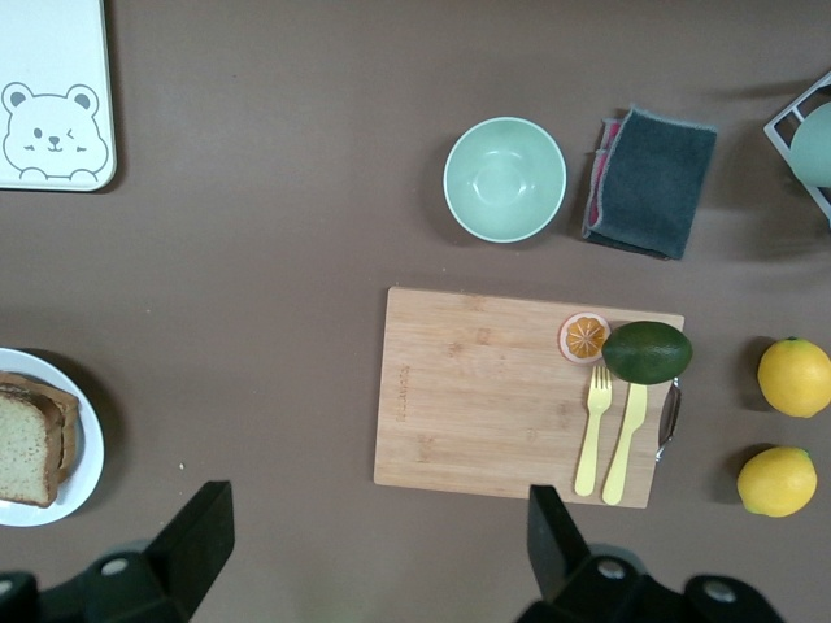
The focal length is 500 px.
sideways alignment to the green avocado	right by 24 centimetres
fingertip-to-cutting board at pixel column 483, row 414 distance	42 centimetres
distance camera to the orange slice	55 centimetres
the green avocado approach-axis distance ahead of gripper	33 centimetres
